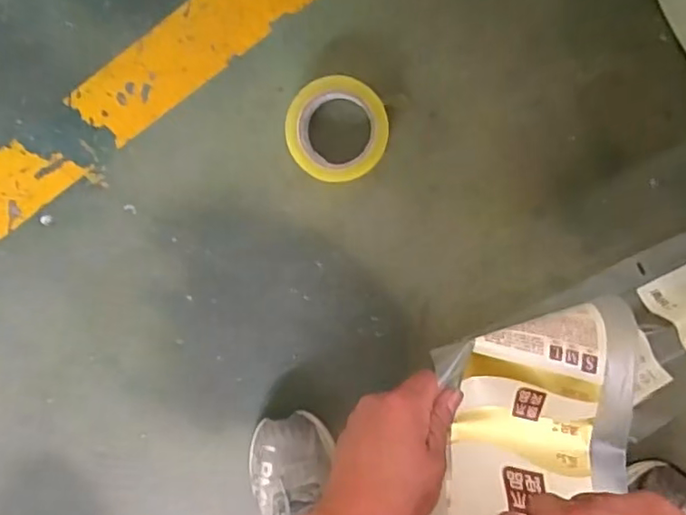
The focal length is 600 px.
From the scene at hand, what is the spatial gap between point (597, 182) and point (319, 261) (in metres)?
0.33

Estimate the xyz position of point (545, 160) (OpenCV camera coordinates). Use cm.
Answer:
(22.4, -10.8, 66.1)

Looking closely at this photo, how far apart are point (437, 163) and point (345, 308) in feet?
0.66

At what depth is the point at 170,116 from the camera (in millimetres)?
695

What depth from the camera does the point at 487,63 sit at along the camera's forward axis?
649 millimetres

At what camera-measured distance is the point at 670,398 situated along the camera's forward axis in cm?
62.0

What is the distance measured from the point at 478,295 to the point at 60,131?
526mm

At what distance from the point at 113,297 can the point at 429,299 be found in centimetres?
38.3

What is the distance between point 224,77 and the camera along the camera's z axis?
0.69 m

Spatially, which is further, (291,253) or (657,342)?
(291,253)

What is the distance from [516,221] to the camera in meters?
0.68

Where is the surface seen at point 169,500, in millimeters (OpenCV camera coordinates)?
(-220, 306, 755)

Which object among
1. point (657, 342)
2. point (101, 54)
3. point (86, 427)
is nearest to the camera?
point (657, 342)

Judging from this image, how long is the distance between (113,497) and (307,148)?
1.678 feet

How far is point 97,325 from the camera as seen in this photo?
29.08 inches

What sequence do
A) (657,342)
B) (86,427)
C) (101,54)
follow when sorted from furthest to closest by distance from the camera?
(86,427) > (101,54) > (657,342)

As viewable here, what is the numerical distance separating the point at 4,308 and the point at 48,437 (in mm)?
176

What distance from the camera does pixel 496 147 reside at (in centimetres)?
66.5

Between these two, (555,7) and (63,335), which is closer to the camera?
(555,7)

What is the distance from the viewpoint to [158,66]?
68.4cm

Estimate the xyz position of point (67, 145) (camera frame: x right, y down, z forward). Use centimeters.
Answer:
(-32.6, -13.2, 70.7)

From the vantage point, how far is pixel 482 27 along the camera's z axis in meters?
0.64
